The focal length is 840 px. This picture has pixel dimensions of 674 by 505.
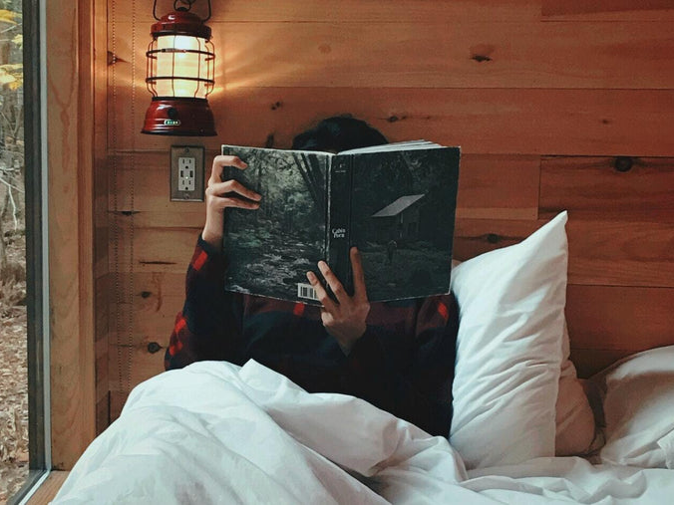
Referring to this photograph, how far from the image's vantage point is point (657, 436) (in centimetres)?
135

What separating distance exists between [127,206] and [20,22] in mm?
423

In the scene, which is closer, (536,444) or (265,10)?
(536,444)

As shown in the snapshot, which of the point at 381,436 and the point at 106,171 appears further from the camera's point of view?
the point at 106,171

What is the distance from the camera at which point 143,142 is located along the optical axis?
1761mm

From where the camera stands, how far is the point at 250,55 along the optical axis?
1725 millimetres

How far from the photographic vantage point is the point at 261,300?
60.3 inches

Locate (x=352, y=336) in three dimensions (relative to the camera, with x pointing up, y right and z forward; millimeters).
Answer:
(-138, 25, 1391)

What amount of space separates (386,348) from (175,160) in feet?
2.00

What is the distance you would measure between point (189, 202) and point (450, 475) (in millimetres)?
859

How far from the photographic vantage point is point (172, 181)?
176 centimetres

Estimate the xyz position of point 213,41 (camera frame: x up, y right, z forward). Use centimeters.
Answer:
(43, -25, 172)

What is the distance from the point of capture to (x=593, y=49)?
5.53 feet

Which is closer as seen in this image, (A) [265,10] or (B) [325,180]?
(B) [325,180]

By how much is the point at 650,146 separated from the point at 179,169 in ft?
3.14

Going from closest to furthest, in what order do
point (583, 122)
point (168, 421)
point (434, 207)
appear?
point (168, 421)
point (434, 207)
point (583, 122)

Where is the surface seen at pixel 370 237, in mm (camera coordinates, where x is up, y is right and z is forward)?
(22, 49, 1246)

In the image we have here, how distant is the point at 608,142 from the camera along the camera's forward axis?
1706 millimetres

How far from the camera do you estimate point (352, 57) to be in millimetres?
1718

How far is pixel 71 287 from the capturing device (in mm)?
1719

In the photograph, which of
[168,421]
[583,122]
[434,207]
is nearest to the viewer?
[168,421]

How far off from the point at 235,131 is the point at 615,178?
0.78 m

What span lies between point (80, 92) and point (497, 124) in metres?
0.84
